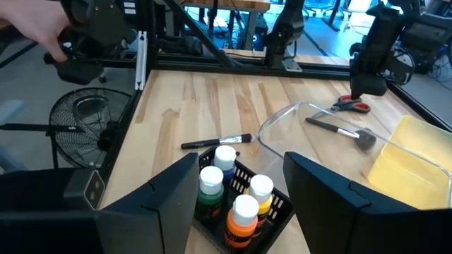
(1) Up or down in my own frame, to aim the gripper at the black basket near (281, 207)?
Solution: Down
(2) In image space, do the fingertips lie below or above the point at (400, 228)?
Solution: Above
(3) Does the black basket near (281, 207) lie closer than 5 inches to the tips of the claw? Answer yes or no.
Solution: No
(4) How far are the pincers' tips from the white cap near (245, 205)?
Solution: 5.8 inches
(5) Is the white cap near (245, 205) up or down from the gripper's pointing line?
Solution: Down
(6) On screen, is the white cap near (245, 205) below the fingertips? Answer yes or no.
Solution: Yes
